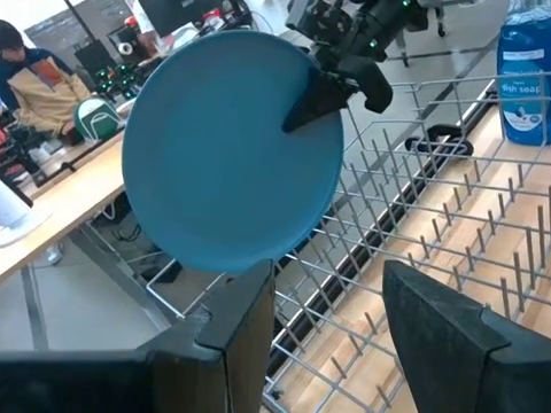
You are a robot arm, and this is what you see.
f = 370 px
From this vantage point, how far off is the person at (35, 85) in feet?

Approximately 9.0 ft.

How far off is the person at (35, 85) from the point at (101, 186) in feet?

Approximately 5.1 ft.

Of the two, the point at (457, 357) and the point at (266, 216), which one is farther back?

The point at (266, 216).

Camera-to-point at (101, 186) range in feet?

Approximately 5.7 ft.

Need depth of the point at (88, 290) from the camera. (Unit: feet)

Approximately 8.9 ft.

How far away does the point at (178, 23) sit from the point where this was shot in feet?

Approximately 9.0 ft.

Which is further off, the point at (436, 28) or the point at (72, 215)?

The point at (436, 28).

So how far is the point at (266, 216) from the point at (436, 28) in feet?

Approximately 12.4 ft.

